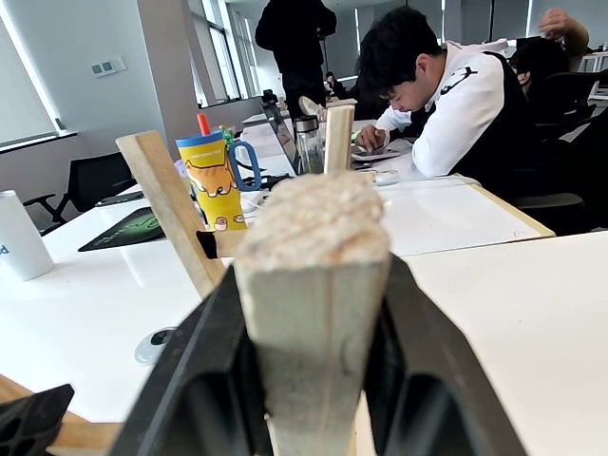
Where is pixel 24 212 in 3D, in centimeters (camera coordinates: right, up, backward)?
(-58.4, 6.0, -58.7)

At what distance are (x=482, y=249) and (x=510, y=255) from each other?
3.5 cm

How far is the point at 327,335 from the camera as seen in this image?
6.2 centimetres

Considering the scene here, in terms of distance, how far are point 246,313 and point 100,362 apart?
0.394 metres

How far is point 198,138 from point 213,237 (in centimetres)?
40.9

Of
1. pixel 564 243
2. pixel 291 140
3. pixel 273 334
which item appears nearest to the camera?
pixel 273 334

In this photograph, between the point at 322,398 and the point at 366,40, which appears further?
the point at 366,40

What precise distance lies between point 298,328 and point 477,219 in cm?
52.2

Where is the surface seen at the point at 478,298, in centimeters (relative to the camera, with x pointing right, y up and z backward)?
(19.4, -6.5, -33.2)

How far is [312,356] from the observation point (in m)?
0.063

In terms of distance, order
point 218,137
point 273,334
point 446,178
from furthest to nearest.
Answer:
point 446,178 > point 218,137 > point 273,334

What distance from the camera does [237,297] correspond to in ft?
0.222

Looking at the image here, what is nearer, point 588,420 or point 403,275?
point 403,275

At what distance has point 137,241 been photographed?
68.3 centimetres

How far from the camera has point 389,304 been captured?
0.065 m

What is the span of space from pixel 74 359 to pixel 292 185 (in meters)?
0.435

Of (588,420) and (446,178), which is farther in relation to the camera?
(446,178)

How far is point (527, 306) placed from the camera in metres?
0.309

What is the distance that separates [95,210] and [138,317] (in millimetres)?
810

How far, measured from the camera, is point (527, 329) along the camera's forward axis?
28.5 centimetres

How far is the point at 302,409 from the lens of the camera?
0.236 feet

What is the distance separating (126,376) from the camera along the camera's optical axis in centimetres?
32.0

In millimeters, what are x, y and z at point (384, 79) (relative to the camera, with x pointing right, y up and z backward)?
(202, 438, -779)
